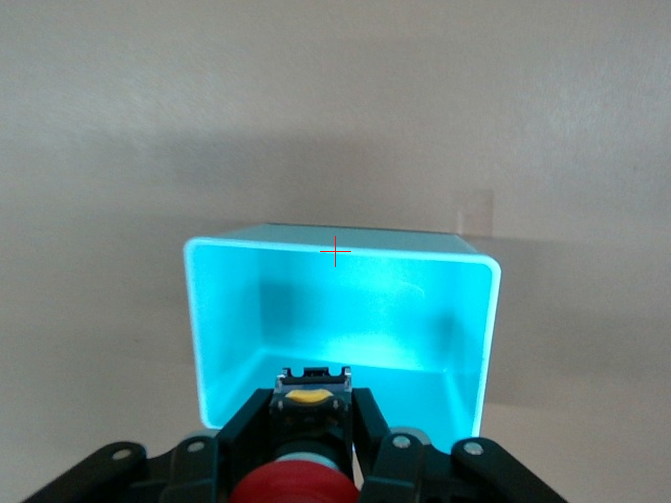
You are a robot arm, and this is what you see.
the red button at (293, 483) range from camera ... 10.4 centimetres
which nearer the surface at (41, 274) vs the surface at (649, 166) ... the surface at (649, 166)
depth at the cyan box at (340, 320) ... 26.5 centimetres
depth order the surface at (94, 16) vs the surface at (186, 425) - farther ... the surface at (186, 425)
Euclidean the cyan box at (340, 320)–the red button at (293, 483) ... 16.3 centimetres
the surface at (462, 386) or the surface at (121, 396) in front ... the surface at (462, 386)
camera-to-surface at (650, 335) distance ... 23.5 centimetres
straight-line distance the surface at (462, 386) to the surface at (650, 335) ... 11.7 centimetres
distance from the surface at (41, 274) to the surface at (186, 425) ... 15.8 centimetres
